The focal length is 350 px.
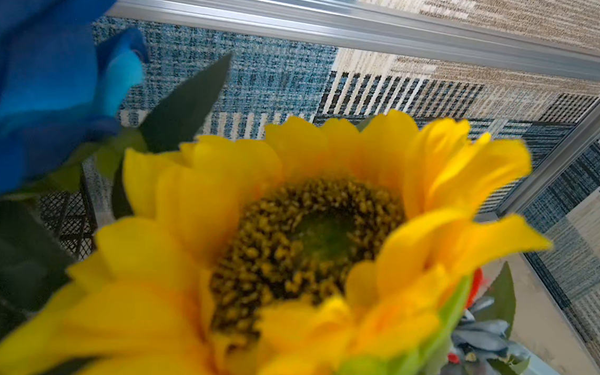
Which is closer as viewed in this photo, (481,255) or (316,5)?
(481,255)

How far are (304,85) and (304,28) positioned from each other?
9.4cm

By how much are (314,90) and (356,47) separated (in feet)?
0.28

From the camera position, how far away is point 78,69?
0.09m

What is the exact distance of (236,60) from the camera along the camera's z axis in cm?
33.4

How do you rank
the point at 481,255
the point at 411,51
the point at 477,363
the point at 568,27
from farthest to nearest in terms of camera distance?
the point at 568,27, the point at 411,51, the point at 477,363, the point at 481,255

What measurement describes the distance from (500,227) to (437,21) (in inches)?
13.03

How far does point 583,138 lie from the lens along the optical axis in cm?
59.3

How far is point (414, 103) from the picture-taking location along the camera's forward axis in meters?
0.45

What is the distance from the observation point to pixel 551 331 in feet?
1.98

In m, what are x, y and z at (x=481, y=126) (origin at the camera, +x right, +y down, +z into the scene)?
(0.299, -0.095, 0.537)

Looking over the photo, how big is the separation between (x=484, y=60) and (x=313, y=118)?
20.8 centimetres

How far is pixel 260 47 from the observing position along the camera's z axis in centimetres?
32.9

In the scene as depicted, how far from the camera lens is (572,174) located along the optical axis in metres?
0.65

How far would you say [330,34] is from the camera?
11.64 inches

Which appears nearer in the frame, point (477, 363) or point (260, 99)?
point (477, 363)

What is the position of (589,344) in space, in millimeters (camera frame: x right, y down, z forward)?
(579, 296, 649)

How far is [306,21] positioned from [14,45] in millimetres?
241

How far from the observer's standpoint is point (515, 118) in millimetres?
542

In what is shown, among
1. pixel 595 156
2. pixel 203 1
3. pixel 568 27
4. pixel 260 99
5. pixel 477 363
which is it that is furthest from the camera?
pixel 595 156

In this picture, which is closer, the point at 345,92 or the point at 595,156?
the point at 345,92

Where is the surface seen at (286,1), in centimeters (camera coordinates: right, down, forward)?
(-1.0, -14.0, 27.6)

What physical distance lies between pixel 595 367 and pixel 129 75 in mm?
816
